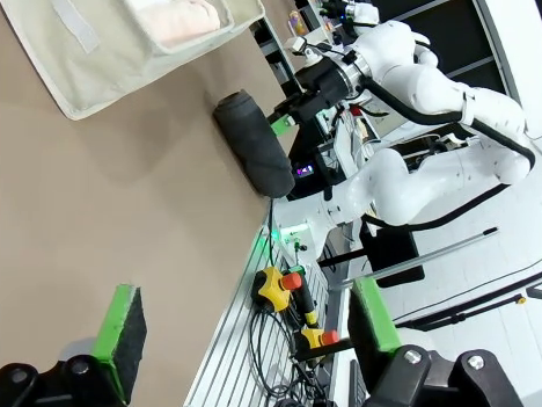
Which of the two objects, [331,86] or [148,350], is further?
[331,86]

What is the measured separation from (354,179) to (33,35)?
2.992 ft

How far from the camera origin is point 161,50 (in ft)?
1.169

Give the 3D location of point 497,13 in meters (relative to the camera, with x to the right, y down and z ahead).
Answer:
(2.354, -1.889, 3.566)

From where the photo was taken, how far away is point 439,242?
3.398m

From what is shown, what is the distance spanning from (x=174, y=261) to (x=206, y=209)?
5.01 inches

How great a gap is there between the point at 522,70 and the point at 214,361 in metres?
4.399

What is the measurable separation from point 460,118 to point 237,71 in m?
0.492

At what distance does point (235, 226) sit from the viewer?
0.659 meters

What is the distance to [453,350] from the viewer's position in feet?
8.093

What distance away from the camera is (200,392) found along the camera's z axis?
0.640 metres

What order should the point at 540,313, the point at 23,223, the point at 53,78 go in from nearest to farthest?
1. the point at 23,223
2. the point at 53,78
3. the point at 540,313

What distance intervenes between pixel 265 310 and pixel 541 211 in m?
3.037

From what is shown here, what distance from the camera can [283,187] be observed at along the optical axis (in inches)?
30.24

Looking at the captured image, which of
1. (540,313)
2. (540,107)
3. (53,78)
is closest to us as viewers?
(53,78)

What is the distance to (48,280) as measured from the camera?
32.0cm

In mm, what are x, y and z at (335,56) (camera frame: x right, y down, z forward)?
(123, -274, 750)

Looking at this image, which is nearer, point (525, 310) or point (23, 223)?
point (23, 223)

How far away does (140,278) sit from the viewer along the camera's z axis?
426 mm

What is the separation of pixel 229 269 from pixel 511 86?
4.474 m

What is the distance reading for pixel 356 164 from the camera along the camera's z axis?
2.587 metres

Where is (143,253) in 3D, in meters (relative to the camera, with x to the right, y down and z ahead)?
(-0.139, 0.056, 0.445)

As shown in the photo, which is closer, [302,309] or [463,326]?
[302,309]
